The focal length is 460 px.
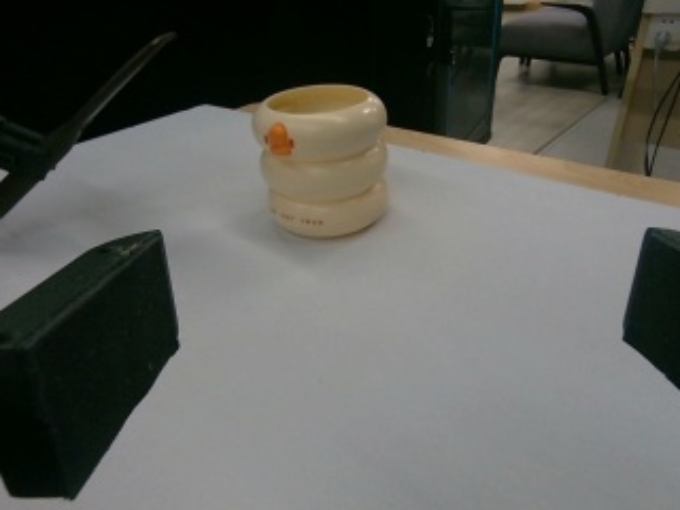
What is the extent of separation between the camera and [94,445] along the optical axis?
0.07 m

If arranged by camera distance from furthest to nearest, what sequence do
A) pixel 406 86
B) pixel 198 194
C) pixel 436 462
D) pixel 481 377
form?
pixel 406 86
pixel 198 194
pixel 481 377
pixel 436 462

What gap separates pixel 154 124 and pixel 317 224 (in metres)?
0.42

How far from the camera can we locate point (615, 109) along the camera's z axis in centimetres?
264.7

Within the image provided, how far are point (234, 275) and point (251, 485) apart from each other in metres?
0.17

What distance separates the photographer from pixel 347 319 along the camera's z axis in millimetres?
291

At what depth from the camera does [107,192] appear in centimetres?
48.3

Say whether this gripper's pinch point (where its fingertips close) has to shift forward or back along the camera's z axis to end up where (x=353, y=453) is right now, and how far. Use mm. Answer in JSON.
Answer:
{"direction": "forward", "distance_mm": 102}

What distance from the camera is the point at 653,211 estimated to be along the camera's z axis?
365mm

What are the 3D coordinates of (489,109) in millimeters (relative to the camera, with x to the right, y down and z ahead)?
(710, -689, 2143)

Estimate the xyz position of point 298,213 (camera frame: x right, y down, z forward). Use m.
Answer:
(-0.031, -0.032, 0.359)

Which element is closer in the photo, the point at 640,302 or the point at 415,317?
the point at 640,302

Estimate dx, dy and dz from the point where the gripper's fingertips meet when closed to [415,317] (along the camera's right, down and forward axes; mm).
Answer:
(32, 33, 174)

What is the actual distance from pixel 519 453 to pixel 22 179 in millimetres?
397

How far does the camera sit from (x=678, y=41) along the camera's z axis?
1.19 meters

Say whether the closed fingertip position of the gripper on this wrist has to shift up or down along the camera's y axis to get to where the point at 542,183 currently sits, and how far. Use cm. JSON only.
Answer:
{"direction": "up", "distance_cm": 7.3}

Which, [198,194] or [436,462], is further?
[198,194]

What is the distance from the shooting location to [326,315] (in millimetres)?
296

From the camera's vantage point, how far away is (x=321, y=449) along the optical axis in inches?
8.56

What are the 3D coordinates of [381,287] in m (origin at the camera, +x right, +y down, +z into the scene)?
(0.029, 0.022, 0.315)

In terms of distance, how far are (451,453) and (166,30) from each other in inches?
55.28

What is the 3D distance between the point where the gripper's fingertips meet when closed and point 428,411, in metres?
0.14

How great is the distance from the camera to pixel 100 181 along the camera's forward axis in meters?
0.51

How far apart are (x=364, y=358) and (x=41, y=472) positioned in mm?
208

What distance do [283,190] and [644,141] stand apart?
1414 millimetres

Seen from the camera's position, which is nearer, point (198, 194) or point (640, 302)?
point (640, 302)

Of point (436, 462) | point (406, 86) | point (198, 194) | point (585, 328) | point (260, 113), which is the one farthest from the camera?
point (406, 86)
